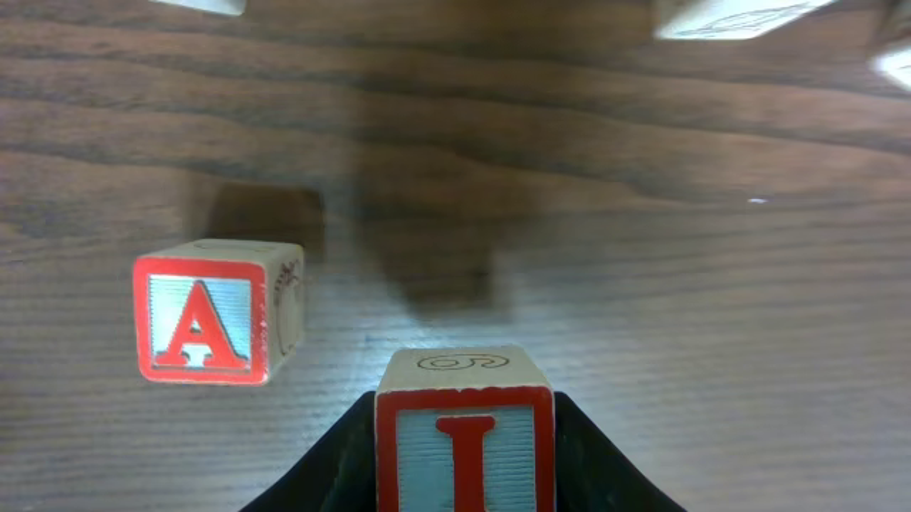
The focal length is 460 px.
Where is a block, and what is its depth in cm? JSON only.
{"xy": [463, 418], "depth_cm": 7.5}
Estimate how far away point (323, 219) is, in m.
0.130
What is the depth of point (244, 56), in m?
0.121
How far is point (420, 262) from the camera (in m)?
0.133
